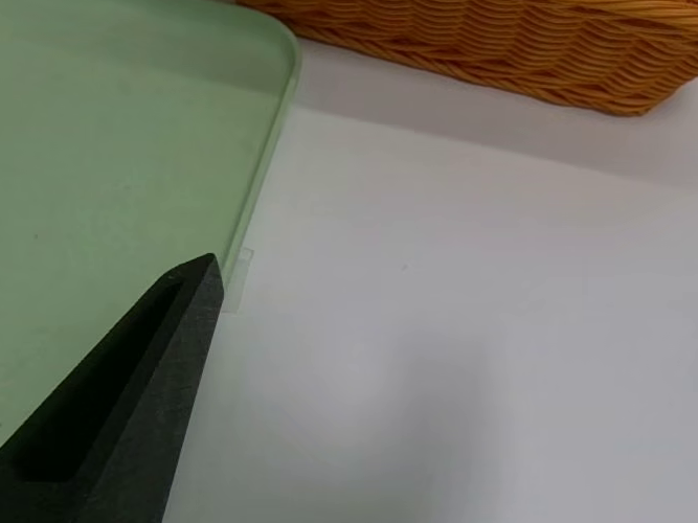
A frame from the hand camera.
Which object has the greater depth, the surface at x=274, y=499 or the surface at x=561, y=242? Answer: the surface at x=561, y=242
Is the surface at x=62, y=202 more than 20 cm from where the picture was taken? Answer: yes
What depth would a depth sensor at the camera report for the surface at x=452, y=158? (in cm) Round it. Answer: 32 cm
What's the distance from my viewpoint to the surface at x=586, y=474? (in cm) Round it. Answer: 24 cm
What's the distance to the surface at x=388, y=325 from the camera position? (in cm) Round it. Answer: 27 cm
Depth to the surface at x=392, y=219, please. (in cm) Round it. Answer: 30 cm
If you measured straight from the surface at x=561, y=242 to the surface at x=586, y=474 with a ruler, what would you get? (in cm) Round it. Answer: 11 cm
